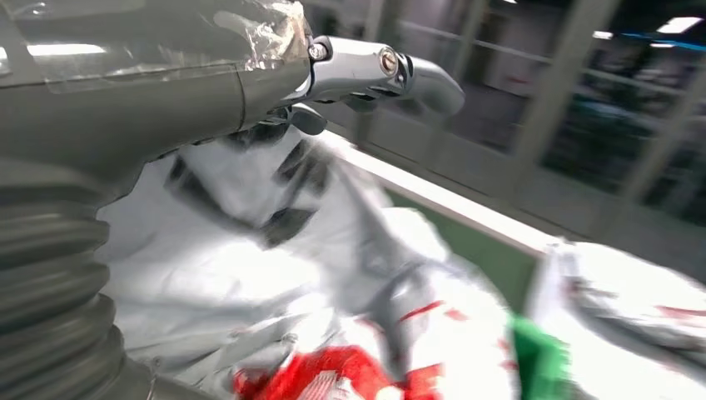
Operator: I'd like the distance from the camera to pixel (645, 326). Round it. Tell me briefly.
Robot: Somewhere near 38 centimeters.
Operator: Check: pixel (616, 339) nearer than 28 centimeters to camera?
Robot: No
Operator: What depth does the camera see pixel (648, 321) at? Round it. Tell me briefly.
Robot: About 38 centimeters.
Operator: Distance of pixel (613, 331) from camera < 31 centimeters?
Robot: No
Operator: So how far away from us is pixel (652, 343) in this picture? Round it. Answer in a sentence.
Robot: That's 37 centimeters.
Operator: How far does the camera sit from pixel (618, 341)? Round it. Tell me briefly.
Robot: Estimated at 37 centimeters.
